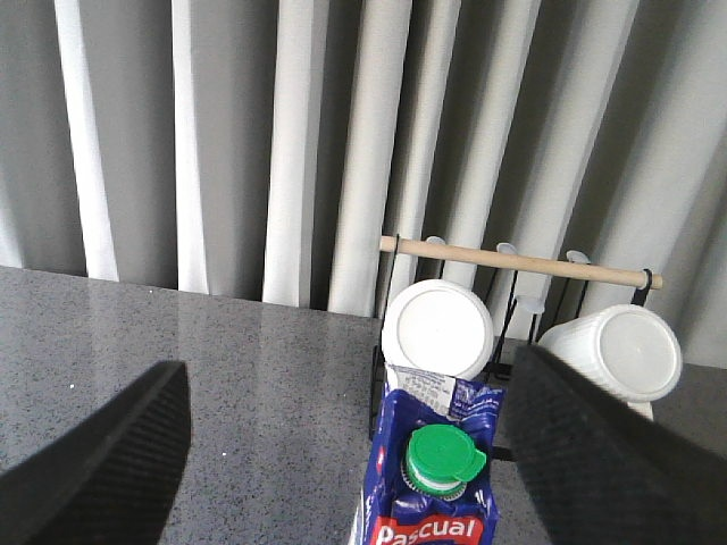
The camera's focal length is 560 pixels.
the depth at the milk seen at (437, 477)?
Approximately 24.3 cm
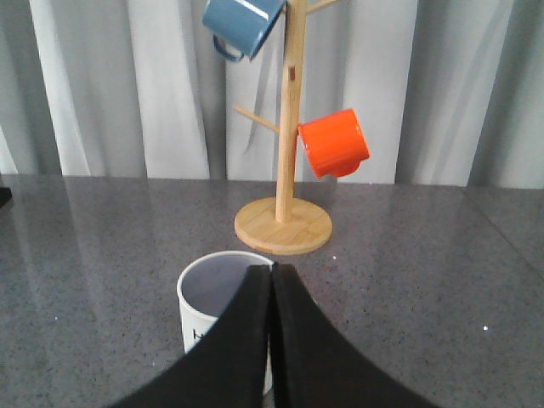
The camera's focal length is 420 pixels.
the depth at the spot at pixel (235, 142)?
Approximately 66.4 cm
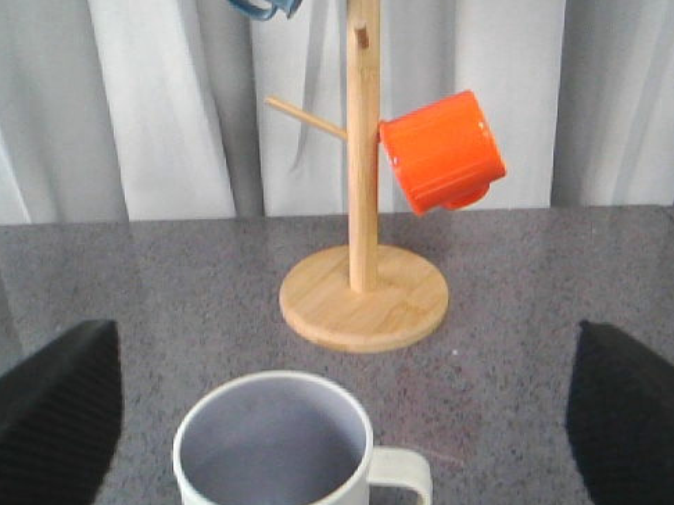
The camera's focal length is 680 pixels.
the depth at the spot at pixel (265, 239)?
Approximately 62.4 cm
